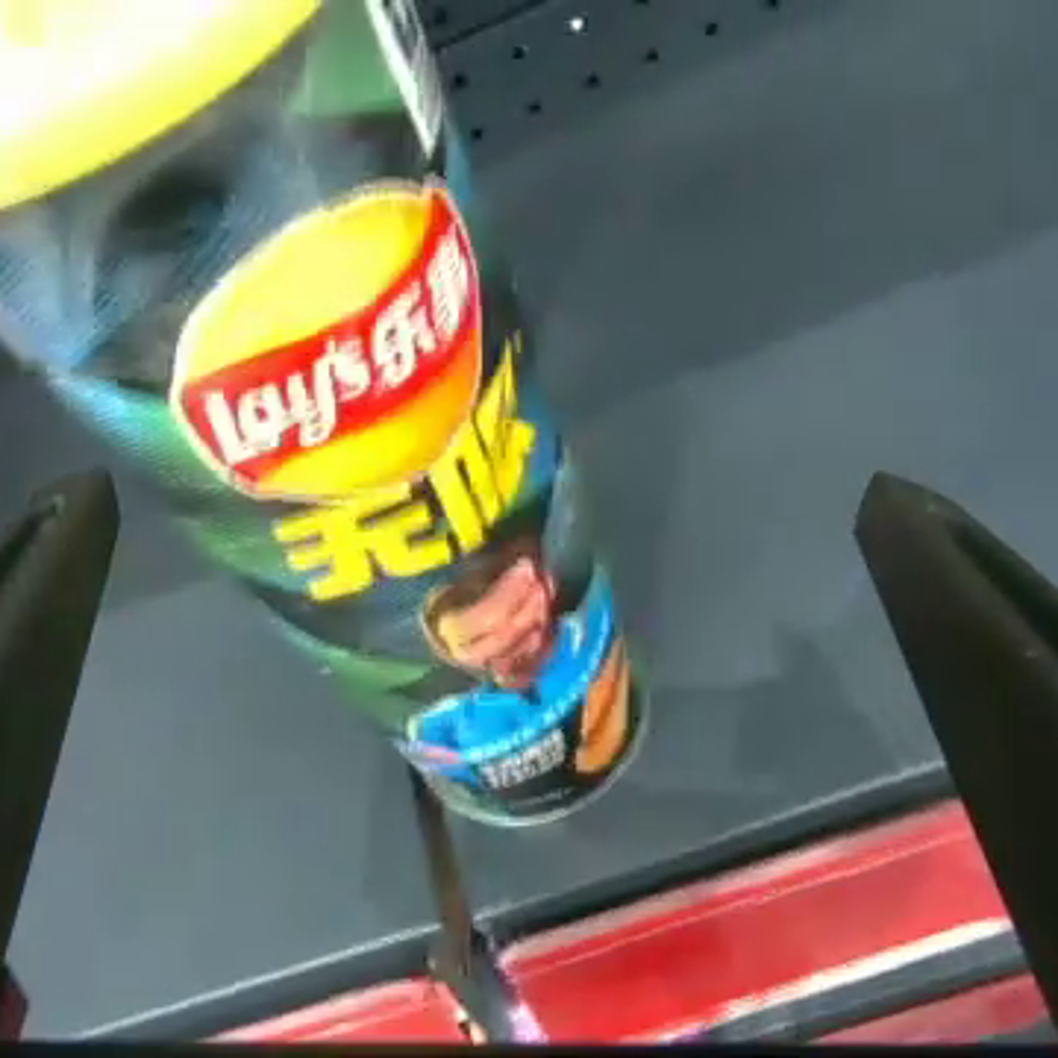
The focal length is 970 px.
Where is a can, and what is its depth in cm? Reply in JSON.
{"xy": [166, 177], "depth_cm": 9.1}
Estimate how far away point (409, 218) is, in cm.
10.8
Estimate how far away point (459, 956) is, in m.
0.23
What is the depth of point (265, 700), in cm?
28.6
